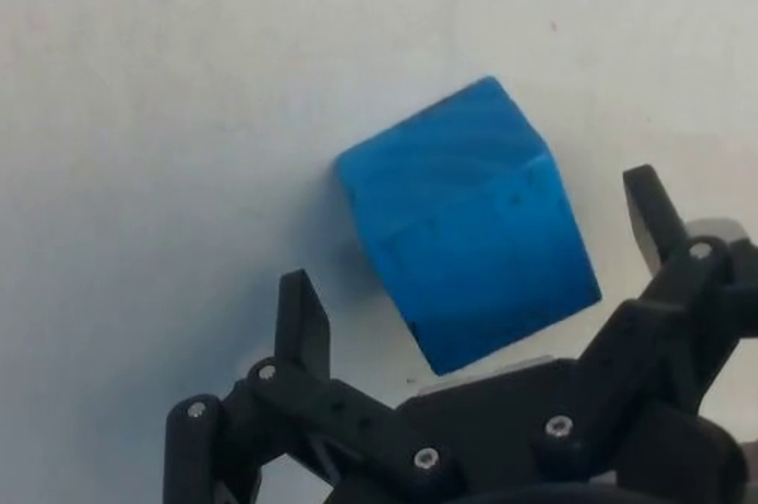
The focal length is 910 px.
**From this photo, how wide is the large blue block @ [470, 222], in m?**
0.050

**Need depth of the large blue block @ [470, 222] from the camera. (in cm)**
22.6

